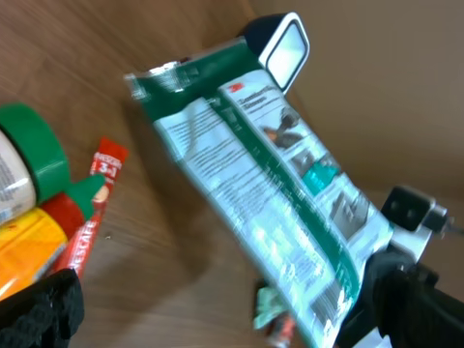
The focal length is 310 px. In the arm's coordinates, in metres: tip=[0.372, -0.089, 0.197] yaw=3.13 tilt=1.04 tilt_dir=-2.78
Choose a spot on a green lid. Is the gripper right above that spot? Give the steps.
Green lid: pixel (14, 117)
Going straight down, the gripper lands at: (5, 212)
Error right in the picture ~ 0.012 m
Error up in the picture ~ 0.053 m
Picture right, in the arm's axes = (cos(yaw), sin(yaw)) = (cos(3.13), sin(3.13)) = (-1.000, 0.012)
Picture up, in the arm's axes = (-sin(yaw), cos(yaw)) = (-0.012, -1.000)
Move = error right * picture right + error up * picture up = 0.012 * (-1.000, 0.012) + 0.053 * (-0.012, -1.000) = (-0.013, -0.053) m
Target = tip + move = (0.372, -0.089) + (-0.013, -0.053) = (0.359, -0.142) m
Distance to move = sqrt((-0.013)**2 + (-0.053)**2) = 0.055 m
Lined up (within 0.02 m)? 0.055 >= 0.02, so no
